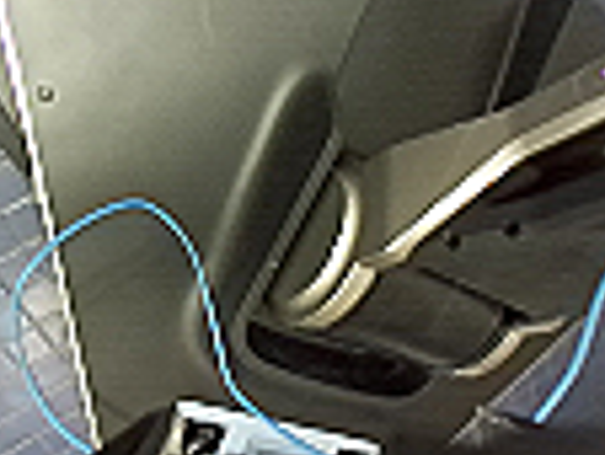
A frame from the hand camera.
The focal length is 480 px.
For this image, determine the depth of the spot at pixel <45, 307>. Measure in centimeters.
62.1 centimeters
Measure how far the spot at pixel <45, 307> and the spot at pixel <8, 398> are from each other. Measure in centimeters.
15.2 centimeters
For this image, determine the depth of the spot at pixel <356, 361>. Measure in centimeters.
46.7 centimeters
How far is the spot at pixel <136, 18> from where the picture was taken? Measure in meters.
0.301 meters
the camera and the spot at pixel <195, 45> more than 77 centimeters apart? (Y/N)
N
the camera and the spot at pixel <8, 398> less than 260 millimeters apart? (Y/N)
N
